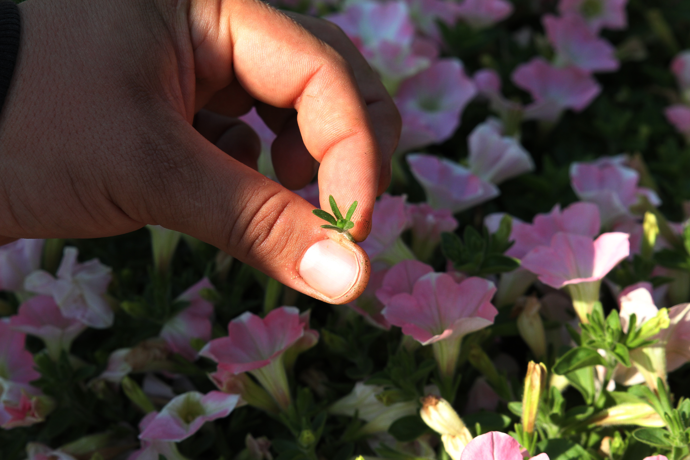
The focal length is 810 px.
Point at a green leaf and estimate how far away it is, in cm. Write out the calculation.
Location: (577, 360)
Edge pixels: (553, 366), (600, 355)
Size in pixels = sqrt((600 - 553)^2 + (366 - 355)^2) = 48 px
Real size ≈ 2.0 cm
Depth = focal length * real size / size in pixels = 810 * 2.0 / 48 = 33.8 cm
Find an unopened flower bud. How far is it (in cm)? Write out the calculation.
Location: (533, 394)
Edge pixels: (526, 432), (538, 363)
Size in pixels = sqrt((538 - 526)^2 + (432 - 363)^2) = 70 px
Real size ≈ 2.7 cm
Depth = focal length * real size / size in pixels = 810 * 2.7 / 70 = 31.2 cm
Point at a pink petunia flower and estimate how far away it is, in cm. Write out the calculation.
Location: (436, 307)
Edge pixels: (383, 283), (482, 328)
Size in pixels = sqrt((482 - 383)^2 + (328 - 283)^2) = 109 px
Real size ≈ 4.4 cm
Depth = focal length * real size / size in pixels = 810 * 4.4 / 109 = 32.7 cm
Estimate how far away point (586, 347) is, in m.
0.333
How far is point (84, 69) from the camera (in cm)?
28.5
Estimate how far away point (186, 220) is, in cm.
28.8
